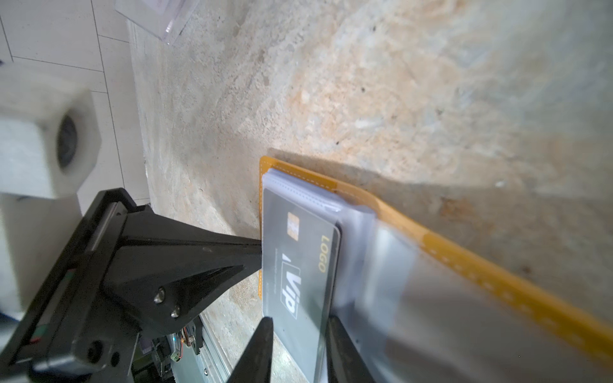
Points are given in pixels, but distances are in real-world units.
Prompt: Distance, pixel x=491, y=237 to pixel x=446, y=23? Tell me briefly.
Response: Approximately 58 mm.

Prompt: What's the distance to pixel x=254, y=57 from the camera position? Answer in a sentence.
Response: I'd say 130 mm.

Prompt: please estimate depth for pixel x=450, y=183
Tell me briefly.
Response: Looks like 66 mm.

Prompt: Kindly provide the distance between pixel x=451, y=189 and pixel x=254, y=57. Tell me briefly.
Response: Close to 125 mm.

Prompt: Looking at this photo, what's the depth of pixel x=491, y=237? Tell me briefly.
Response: Somewhere near 61 mm.

